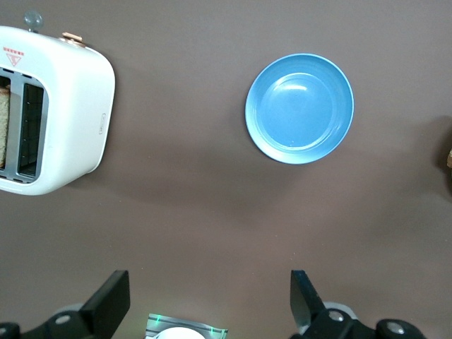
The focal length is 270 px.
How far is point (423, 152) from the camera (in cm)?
55.0
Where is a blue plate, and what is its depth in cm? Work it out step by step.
Location: (299, 109)
Edge pixels: (299, 54), (299, 163)
Span in pixels = 163 − 54 = 109 px
True span ≈ 19.8 cm
Depth = focal length × true span ÷ span in pixels = 270 × 19.8 ÷ 109 = 49.0 cm
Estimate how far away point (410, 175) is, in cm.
56.3
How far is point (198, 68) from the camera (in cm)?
50.1
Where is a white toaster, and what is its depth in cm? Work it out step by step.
Location: (57, 82)
Edge pixels: (57, 39), (57, 188)
Span in pixels = 188 − 39 = 149 px
True span ≈ 20.9 cm
Depth = focal length × true span ÷ span in pixels = 270 × 20.9 ÷ 149 = 37.9 cm
